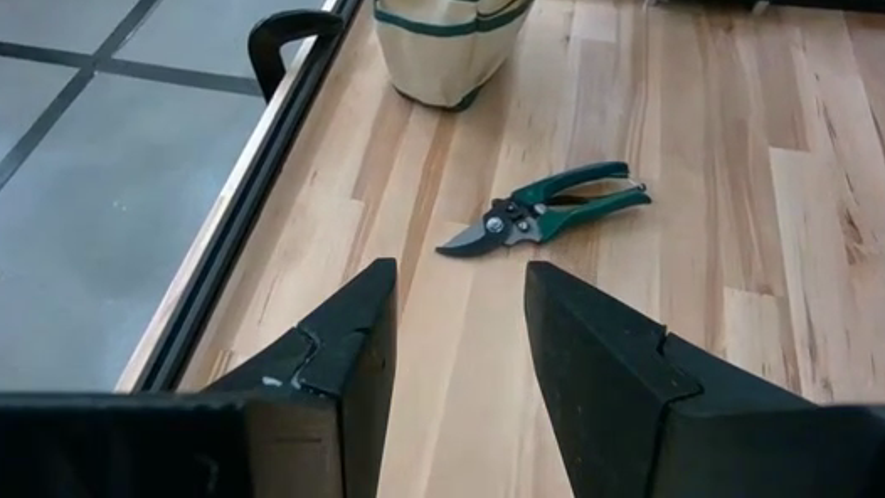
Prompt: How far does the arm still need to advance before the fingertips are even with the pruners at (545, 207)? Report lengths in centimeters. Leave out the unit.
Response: 30.7

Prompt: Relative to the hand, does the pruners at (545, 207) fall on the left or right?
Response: right

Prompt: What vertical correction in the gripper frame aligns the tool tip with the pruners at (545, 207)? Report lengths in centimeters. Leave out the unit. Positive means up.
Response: -9.7

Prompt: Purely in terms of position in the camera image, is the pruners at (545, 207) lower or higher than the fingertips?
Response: higher

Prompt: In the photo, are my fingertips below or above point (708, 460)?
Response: above

